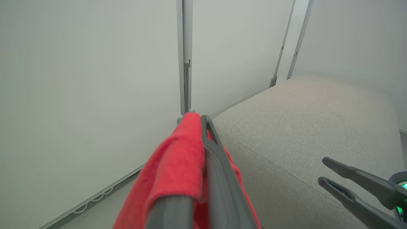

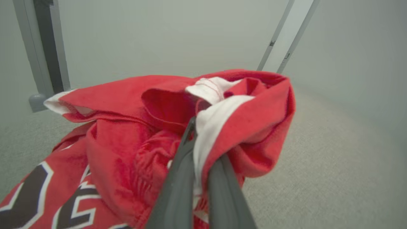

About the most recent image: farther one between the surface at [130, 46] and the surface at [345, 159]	The surface at [130, 46]
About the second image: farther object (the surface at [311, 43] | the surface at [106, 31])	The surface at [311, 43]
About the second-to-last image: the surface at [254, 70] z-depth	118.6cm
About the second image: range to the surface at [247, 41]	87.6cm
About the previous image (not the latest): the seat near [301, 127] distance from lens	49.0cm
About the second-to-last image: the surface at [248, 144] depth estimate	46.4cm
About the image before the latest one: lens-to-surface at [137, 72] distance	53.4cm
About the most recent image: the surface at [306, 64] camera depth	83.9cm
